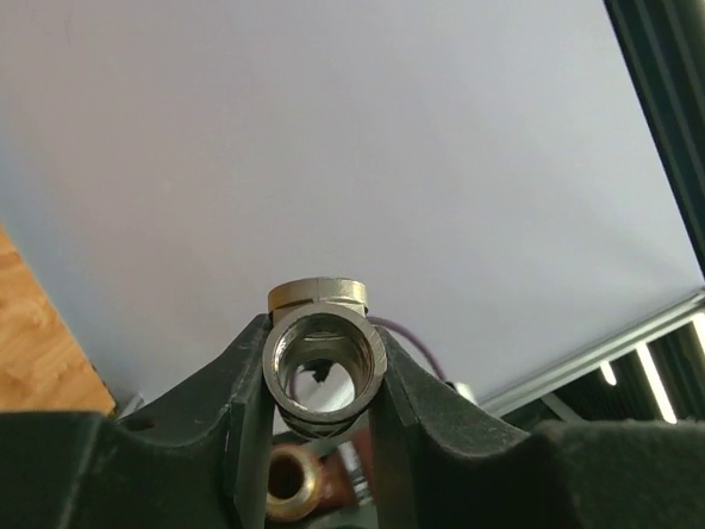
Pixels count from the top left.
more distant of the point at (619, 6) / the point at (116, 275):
the point at (619, 6)
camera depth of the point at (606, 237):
0.849 meters
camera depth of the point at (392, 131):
0.787 meters
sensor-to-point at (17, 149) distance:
0.736 meters
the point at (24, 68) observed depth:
0.720 meters
